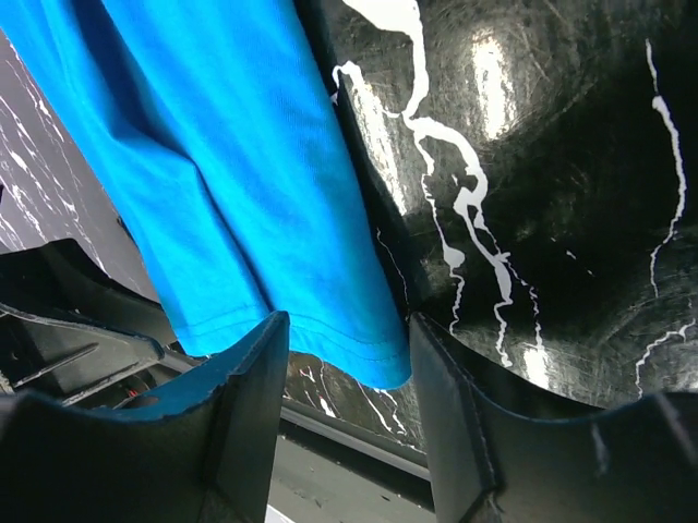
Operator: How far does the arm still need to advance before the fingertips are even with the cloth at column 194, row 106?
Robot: 0.060 metres.
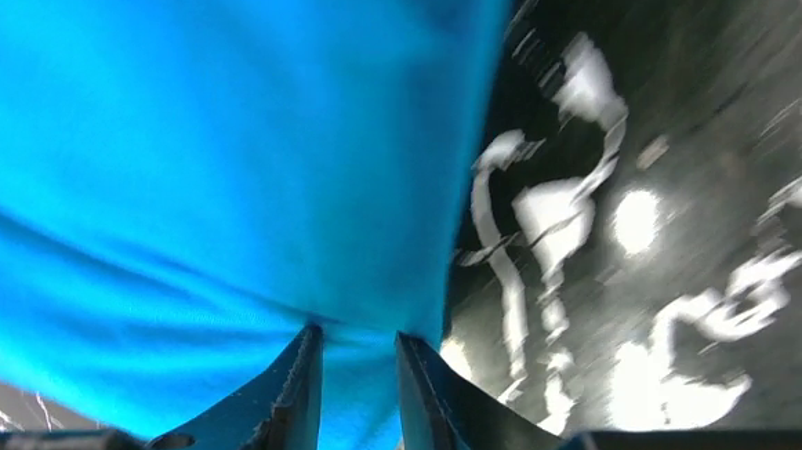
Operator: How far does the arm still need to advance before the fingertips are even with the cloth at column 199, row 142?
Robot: 0.025 metres.
